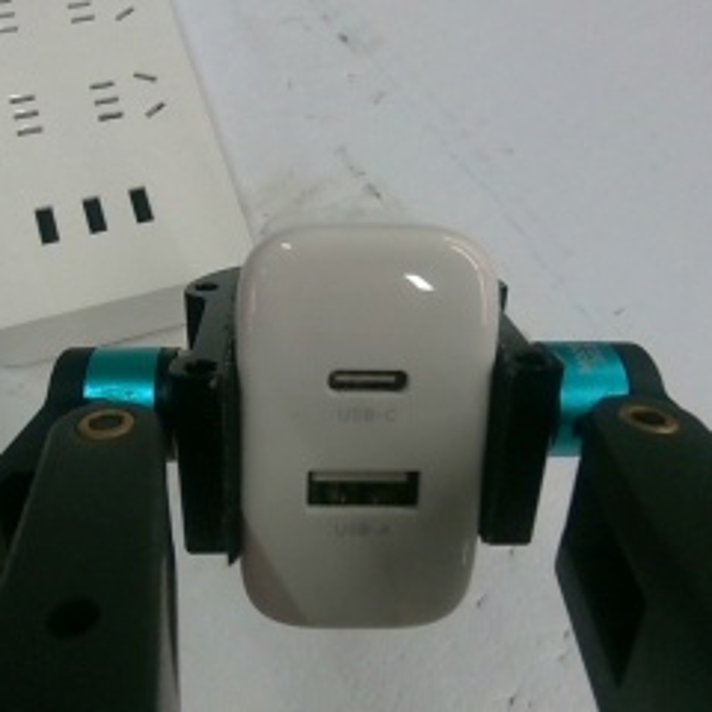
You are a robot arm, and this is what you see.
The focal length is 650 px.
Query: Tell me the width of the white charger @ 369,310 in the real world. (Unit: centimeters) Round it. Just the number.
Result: 3
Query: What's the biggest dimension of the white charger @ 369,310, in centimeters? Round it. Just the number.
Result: 6
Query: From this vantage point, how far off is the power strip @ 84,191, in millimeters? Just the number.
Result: 194
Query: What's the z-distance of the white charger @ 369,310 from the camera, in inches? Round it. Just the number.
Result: 3
